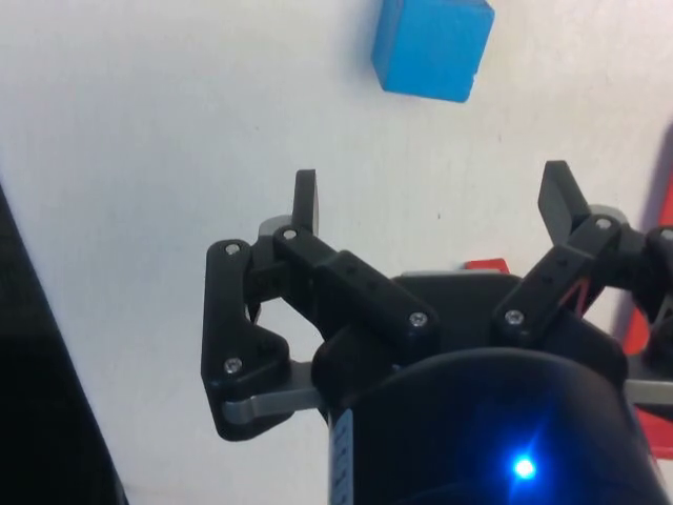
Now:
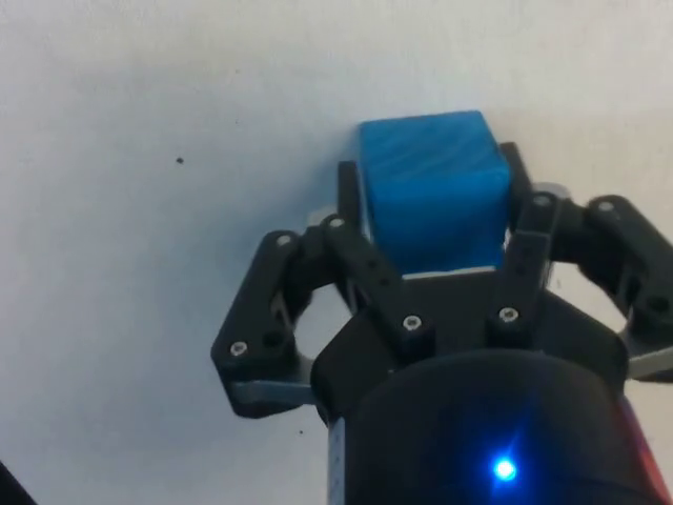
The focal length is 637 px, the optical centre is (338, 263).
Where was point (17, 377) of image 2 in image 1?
[64, 165]
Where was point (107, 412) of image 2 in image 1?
[131, 211]
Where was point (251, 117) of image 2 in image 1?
out of view
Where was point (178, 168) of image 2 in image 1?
out of view
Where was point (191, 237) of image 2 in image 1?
[233, 53]
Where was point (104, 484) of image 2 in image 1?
[112, 284]
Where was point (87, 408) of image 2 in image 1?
[116, 205]
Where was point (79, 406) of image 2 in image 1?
[109, 201]
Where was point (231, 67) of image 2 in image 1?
out of view
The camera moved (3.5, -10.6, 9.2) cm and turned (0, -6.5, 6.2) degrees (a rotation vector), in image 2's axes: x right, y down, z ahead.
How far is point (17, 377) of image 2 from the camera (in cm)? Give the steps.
In image 1: (64, 165)
Lens distortion: small
Without the rotation = (64, 165) rotated by (0, 6.5, -6.2) degrees = (137, 194)
Disparity in y = 194 - 377 = -183 px
Pixels from centre = 194 - 263 = -69 px
Depth = (focal length × move down - pixels from centre × move ahead) / disparity = (637 × (-10.6) - (-69) × 9.2) / (-183) = (-6752.2 - (-634.8)) / (-183) = -6117.4 / (-183) = 33.4 cm
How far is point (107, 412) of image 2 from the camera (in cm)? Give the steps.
In image 1: (131, 211)
Lens distortion: small
Without the rotation = (131, 211) rotated by (0, 6.5, -6.2) degrees = (204, 231)
Disparity in y = 231 - 412 = -181 px
Pixels from centre = 231 - 263 = -32 px
Depth = (focal length × move down - pixels from centre × move ahead) / disparity = (637 × (-10.6) - (-32) × 9.2) / (-181) = (-6752.2 - (-294.4)) / (-181) = -6457.8 / (-181) = 35.7 cm
